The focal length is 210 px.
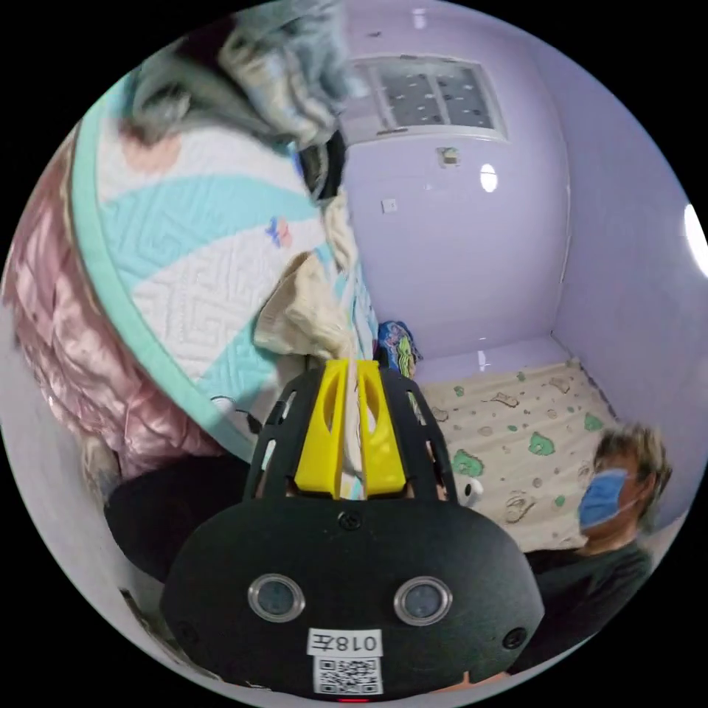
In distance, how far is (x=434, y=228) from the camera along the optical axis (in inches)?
67.13

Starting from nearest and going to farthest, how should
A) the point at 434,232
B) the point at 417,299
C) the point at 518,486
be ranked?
1. the point at 518,486
2. the point at 434,232
3. the point at 417,299

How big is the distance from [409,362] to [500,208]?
1927mm

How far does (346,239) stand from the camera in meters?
0.802

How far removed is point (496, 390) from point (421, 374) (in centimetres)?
95.4

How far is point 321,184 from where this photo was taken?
0.506 metres

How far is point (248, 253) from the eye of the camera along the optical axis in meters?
0.214

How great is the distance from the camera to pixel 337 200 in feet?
2.167

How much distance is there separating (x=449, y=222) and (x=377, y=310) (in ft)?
4.008

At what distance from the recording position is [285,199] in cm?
32.6

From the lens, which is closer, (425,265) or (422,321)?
(425,265)

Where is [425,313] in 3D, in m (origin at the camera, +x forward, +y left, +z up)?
(2.323, -0.821, 0.548)

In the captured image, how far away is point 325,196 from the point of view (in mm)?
562

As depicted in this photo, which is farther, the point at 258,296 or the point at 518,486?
the point at 518,486

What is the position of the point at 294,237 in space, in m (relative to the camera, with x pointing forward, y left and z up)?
(0.370, 0.125, 0.248)

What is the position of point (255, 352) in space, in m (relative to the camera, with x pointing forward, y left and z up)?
(0.230, 0.120, 0.008)

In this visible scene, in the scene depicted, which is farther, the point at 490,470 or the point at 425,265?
the point at 425,265

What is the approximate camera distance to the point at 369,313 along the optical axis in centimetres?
182.7

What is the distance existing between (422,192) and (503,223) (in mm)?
930

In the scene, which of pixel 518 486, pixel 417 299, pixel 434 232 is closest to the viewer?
pixel 518 486

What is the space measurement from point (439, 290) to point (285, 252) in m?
2.182

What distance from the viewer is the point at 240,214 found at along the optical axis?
0.188m

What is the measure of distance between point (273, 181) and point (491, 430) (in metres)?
2.269
